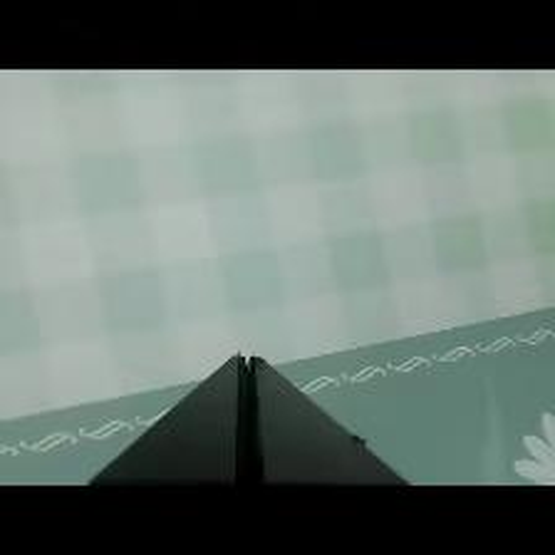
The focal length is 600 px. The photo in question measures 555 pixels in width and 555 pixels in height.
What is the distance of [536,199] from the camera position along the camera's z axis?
17.40 inches

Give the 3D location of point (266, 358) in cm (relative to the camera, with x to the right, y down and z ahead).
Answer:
(0.5, 4.7, 39.2)

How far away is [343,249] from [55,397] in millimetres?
209

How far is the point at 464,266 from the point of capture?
42.6cm

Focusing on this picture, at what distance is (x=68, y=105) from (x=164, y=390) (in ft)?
0.620

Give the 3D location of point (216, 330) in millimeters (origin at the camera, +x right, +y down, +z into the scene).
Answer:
(-27, 28, 386)

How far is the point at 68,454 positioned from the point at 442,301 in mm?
269

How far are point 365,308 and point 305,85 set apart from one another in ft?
0.519

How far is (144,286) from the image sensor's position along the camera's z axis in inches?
14.86

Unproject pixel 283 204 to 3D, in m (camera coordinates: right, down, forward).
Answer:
(0.017, -0.056, 0.399)

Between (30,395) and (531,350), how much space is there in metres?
0.345

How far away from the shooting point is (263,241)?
0.395 metres

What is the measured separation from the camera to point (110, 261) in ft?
1.225

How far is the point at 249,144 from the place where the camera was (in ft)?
1.298

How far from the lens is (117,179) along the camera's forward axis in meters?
0.376

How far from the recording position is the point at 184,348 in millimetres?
381

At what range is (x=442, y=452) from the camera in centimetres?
41.5

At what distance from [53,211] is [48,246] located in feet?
0.071
